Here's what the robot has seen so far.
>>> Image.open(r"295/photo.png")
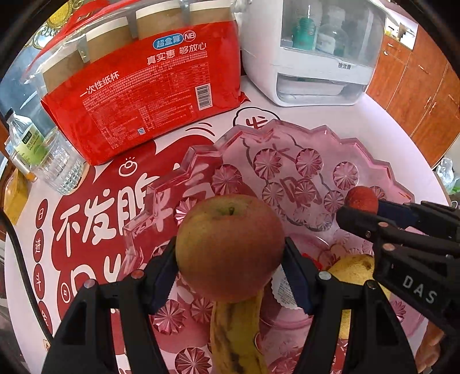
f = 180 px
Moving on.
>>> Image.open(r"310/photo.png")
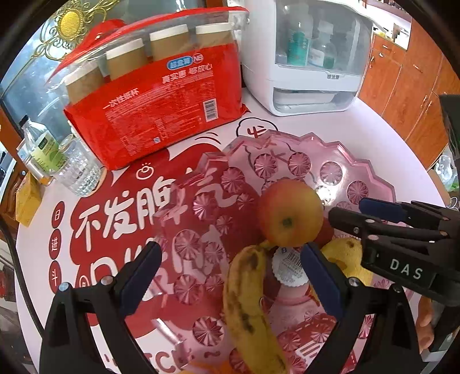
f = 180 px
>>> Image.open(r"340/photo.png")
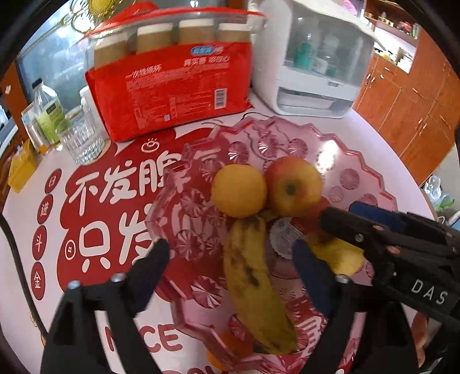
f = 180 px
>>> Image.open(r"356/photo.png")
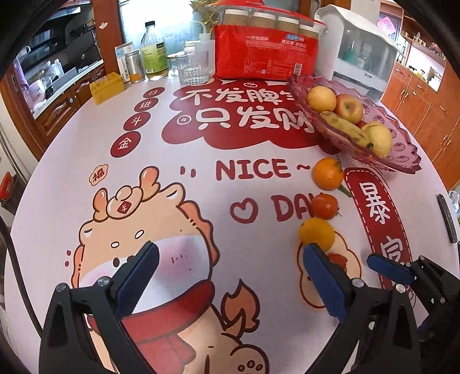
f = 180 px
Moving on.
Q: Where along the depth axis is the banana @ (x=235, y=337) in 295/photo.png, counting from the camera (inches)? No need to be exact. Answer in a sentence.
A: I'd say 3 in.
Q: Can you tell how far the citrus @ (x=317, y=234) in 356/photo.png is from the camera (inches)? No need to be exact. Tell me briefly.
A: Around 6 in.
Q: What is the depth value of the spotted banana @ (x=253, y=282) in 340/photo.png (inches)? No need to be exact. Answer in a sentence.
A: I'd estimate 4 in.
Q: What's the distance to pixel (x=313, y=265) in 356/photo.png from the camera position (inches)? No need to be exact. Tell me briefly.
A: 4 in.
